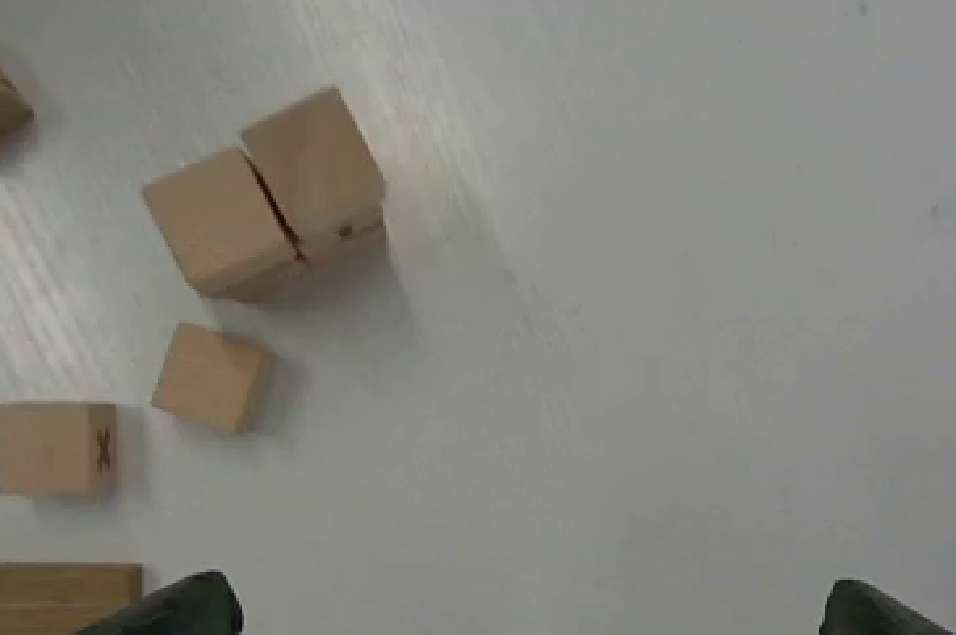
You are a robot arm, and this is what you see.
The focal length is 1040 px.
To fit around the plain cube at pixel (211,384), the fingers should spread 3.3 centimeters.
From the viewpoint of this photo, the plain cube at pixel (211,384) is 34.3 centimeters away.
